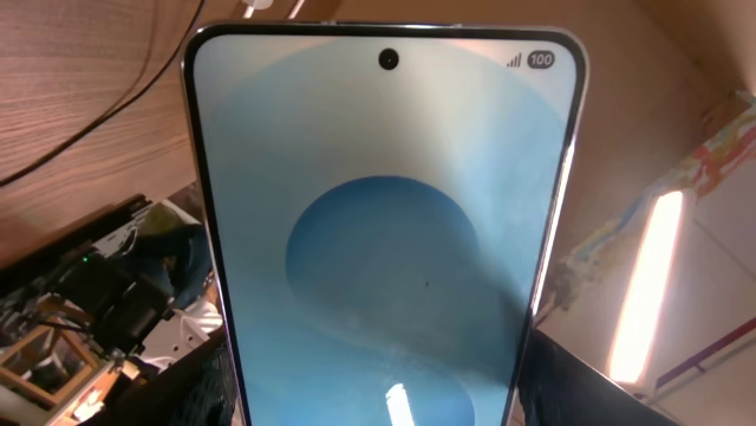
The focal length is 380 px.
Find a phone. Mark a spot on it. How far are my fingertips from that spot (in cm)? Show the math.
Where the fingertips would meet: pixel (374, 350), depth ≈ 9.5 cm
Phone: pixel (382, 131), depth ≈ 7.3 cm
Ahead = object depth − fingertip depth = 7.3 − 9.5 = -2.2 cm
Right of the fingertips ≈ 0.2 cm
Down from the fingertips ≈ -4.9 cm
Distance = √(ahead² + right² + down²) = √((-2.2)² + 0.2² + (-4.9)²) = 5.4 cm
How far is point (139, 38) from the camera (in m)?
0.336
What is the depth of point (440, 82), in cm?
7.0
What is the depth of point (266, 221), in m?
0.079
